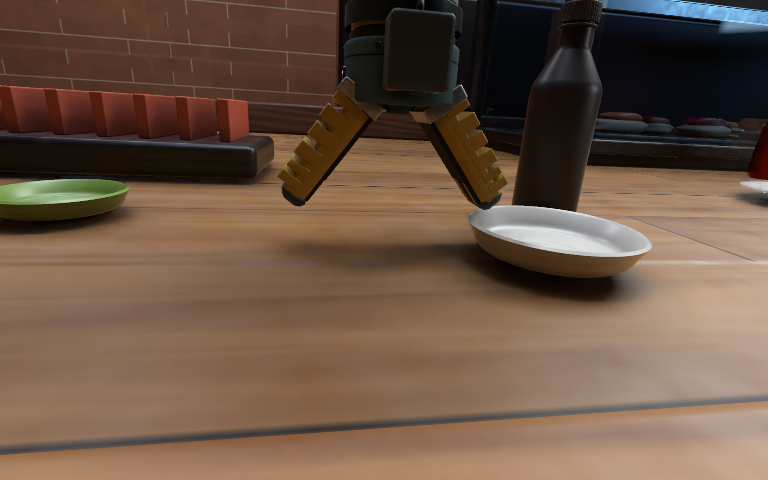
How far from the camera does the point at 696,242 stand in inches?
12.84

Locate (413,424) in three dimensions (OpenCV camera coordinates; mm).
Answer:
(9, 57, 118)

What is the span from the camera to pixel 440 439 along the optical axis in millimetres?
94

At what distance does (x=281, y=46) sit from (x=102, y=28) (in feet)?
3.764

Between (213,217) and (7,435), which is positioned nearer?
(7,435)

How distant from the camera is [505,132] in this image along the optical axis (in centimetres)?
103.3

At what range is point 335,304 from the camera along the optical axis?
187 mm

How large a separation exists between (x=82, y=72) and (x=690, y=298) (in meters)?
3.448

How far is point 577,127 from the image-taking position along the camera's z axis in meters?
0.306

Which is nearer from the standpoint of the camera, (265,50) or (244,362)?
(244,362)

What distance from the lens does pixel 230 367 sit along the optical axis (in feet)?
0.453

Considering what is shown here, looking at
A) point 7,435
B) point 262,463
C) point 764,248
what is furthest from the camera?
point 764,248

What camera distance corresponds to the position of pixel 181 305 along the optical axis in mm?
178

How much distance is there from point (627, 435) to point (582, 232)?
21.0 cm

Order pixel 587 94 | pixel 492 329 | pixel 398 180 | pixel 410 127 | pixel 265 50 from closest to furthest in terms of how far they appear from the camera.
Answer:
pixel 492 329
pixel 587 94
pixel 398 180
pixel 410 127
pixel 265 50

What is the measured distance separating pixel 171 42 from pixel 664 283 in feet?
10.445

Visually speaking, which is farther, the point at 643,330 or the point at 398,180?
the point at 398,180

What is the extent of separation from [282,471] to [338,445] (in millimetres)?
14

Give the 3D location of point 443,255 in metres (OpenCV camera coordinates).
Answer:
(0.041, 0.011, 0.261)

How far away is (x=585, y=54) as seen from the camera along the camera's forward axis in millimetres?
302

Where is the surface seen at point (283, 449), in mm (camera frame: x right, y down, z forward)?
(-23, 49, 89)

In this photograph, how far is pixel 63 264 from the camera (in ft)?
0.701

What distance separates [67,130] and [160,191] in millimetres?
159
